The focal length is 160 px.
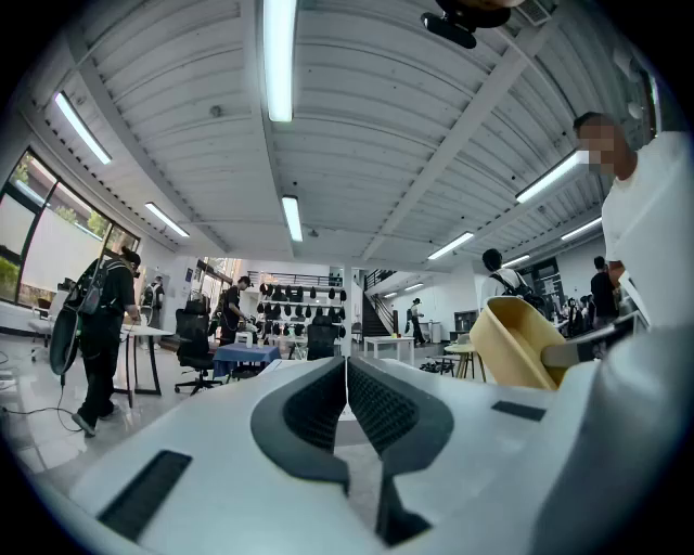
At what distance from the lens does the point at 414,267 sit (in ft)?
16.922

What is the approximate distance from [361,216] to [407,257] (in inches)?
95.56

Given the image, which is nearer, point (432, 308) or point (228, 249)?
point (228, 249)

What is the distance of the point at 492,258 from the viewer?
49.09 inches

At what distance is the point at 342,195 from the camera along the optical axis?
2455mm

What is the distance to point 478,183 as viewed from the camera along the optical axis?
6.221ft

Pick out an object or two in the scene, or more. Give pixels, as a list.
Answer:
- container (516, 340)

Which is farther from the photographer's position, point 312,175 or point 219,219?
point 219,219

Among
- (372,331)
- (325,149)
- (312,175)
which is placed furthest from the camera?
(372,331)

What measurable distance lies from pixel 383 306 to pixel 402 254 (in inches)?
126.96

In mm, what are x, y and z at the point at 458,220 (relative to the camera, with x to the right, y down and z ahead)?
(2243, -1159, 2851)

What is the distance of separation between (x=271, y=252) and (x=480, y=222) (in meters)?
5.248

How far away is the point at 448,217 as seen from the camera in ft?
9.148

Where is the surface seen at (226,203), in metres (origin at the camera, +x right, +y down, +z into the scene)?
(-2.179, -1.349, 2.420)

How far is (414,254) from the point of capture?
453.0 cm

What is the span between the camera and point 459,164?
166.4cm

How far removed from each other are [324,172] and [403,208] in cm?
134.8

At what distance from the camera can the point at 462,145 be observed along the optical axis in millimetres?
1224
